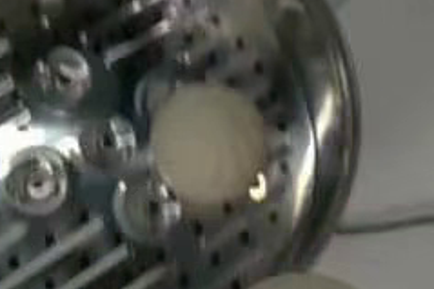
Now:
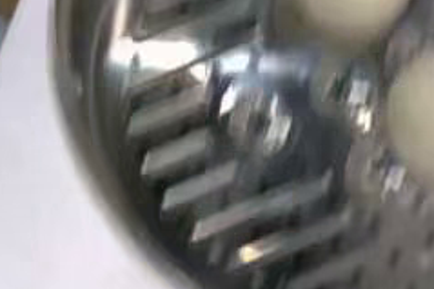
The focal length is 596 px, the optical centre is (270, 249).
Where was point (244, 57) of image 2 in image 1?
[12, 129]
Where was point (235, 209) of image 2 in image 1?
[26, 265]
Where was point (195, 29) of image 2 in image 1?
out of view
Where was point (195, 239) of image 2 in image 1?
out of view
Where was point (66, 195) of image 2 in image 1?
out of view
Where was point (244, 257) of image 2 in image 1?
out of view
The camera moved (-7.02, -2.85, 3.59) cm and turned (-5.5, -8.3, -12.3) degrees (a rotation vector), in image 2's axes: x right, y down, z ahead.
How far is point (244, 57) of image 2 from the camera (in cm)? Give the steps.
Same point in image 1: (12, 129)
Lens distortion: small
Without the rotation = (12, 129) rotated by (5.5, 8.3, 12.3) degrees = (139, 33)
Parallax in x = 139 - 244 = -105 px
Pixels from centre = 139 - 270 = -131 px
Depth = (focal length * move right - pixels from centre * move ahead) / parallax = (596 * (-7.02) - (-131) * 3.59) / (-105) = (-4183.92 - (-470.29)) / (-105) = -3713.63 / (-105) = 35.4 cm
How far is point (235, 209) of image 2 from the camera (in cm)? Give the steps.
Same point in image 1: (26, 265)
Lens distortion: small
Without the rotation = (26, 265) rotated by (5.5, 8.3, 12.3) degrees = (128, 167)
Parallax in x = 128 - 235 = -107 px
Pixels from centre = 128 - 270 = -142 px
Depth = (focal length * move right - pixels from centre * move ahead) / parallax = (596 * (-7.02) - (-142) * 3.59) / (-107) = (-4183.92 - (-509.78)) / (-107) = -3674.14 / (-107) = 34.3 cm
